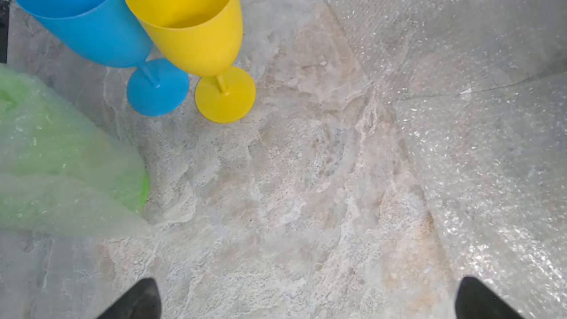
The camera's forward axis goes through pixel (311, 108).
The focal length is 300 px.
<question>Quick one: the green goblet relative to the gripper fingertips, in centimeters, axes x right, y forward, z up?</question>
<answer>(-16.5, 6.5, 3.6)</answer>
